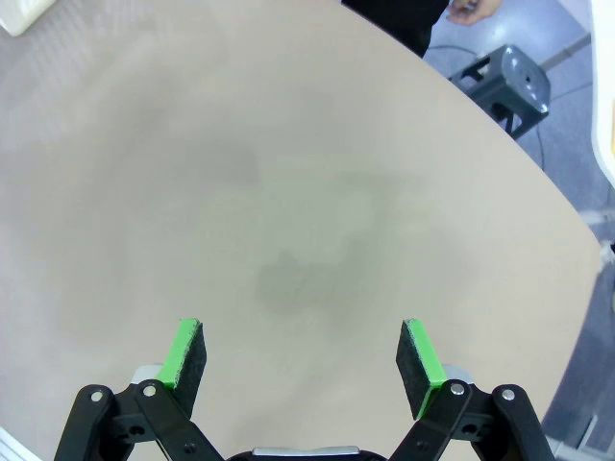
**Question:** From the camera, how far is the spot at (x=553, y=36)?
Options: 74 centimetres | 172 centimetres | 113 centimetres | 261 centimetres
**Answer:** 172 centimetres

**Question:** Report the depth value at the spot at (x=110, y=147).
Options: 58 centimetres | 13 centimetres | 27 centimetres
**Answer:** 27 centimetres

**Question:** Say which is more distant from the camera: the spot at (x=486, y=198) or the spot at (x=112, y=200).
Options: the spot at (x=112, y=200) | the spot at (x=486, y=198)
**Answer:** the spot at (x=486, y=198)

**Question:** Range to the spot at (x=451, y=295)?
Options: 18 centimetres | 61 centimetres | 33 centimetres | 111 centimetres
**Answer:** 33 centimetres

